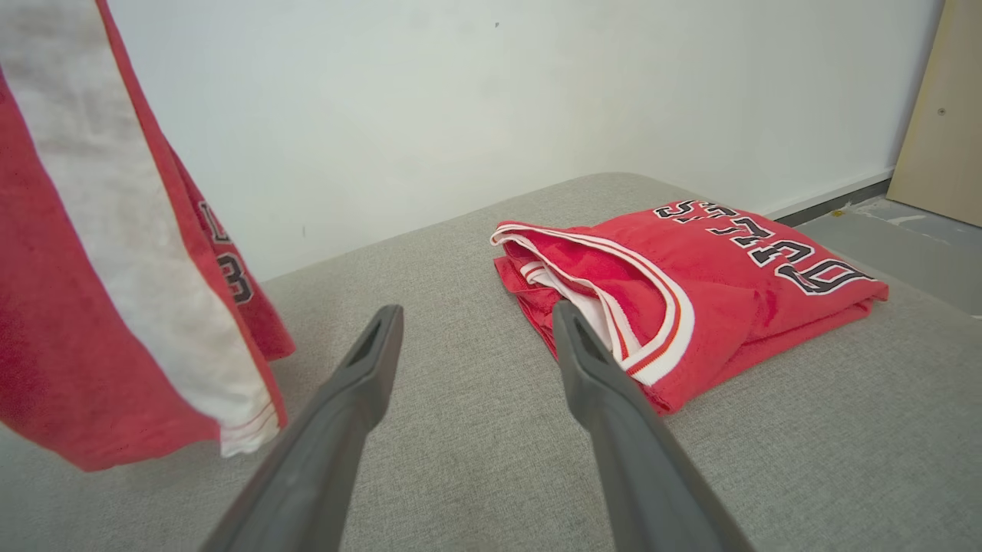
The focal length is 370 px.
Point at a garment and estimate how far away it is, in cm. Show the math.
Pixel: (703, 288)
Edges: (532, 323), (881, 282)
Apparent span = sqrt((881 - 532)^2 + (323 - 282)^2) = 351 px
True span: about 21.3 cm
Distance = focal length * true span / apparent span = 370 * 21.3 / 351 = 22.5 cm
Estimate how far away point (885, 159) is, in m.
0.783
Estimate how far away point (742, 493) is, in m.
0.164
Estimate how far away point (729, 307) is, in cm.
20.3
